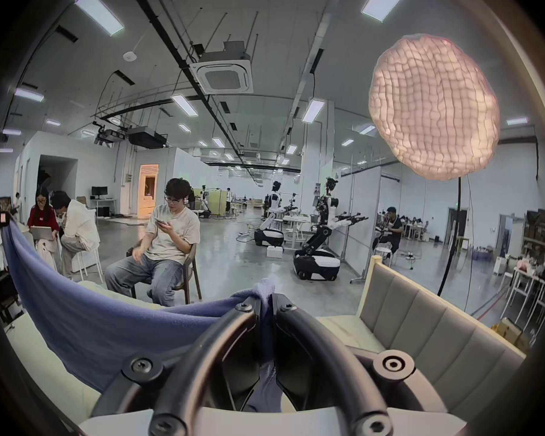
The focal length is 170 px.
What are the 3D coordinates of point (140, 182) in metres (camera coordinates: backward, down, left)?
(-5.889, -1.565, 5.700)

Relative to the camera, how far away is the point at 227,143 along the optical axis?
7476mm

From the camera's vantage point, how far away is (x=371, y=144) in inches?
261.30

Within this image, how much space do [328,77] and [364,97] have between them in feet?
4.659

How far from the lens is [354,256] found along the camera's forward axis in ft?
9.132

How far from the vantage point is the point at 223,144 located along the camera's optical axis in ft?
23.259

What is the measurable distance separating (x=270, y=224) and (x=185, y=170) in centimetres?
494.7

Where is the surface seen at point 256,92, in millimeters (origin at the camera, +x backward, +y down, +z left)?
(-5084, -4517, 561)

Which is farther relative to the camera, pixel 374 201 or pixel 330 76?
pixel 330 76

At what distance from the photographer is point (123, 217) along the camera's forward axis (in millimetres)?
5415

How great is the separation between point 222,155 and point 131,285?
24.948ft

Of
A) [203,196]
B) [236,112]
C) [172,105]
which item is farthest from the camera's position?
[203,196]

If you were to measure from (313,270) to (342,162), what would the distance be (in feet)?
21.490

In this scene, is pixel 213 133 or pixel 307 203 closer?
pixel 307 203

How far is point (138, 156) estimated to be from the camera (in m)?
5.716

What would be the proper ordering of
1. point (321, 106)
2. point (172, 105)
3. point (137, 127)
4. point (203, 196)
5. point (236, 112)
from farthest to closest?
point (203, 196) > point (236, 112) > point (172, 105) > point (137, 127) > point (321, 106)

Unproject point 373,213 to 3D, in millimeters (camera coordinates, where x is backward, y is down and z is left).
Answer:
(-2280, -70, -1503)

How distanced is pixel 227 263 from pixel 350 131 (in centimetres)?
682.0

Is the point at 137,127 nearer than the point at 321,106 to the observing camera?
No

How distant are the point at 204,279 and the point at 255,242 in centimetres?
224.1

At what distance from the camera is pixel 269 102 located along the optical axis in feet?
18.214

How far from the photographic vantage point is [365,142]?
21.511ft

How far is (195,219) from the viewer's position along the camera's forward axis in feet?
4.759
